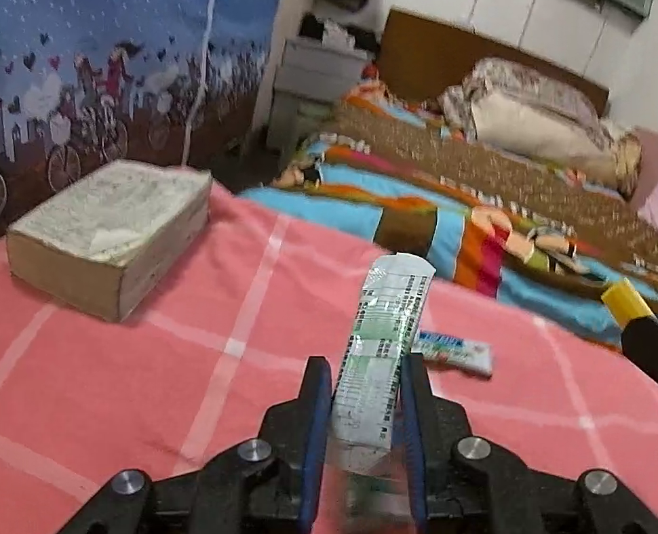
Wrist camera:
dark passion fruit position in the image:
Not in view.
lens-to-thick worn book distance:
20.1 centimetres.
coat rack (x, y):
No coat rack in this image.
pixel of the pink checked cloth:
[98, 432]
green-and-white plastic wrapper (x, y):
[380, 351]
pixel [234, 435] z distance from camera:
16.1 centimetres.
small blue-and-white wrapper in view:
Yes.
